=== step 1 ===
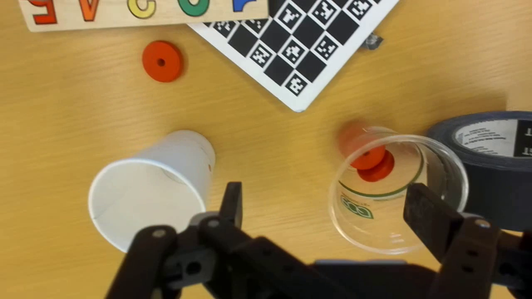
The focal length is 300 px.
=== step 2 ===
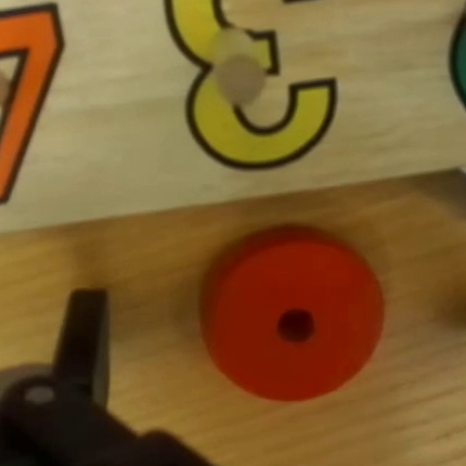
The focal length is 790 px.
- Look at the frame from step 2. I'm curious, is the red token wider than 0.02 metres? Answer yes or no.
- Yes.
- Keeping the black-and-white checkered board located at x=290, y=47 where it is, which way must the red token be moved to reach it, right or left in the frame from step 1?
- Right.
